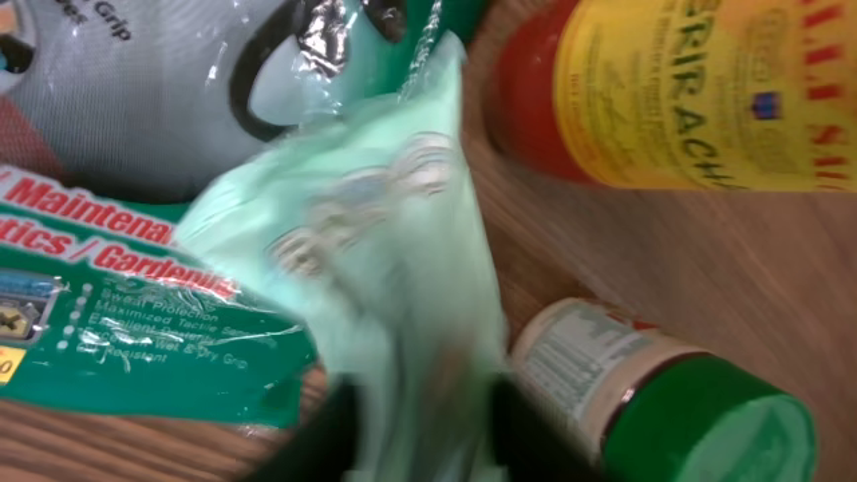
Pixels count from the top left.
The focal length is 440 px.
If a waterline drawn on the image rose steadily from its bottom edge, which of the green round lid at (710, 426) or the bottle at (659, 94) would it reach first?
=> the green round lid
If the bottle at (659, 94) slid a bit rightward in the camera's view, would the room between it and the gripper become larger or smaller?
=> larger
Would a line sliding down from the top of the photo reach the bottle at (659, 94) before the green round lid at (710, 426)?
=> yes
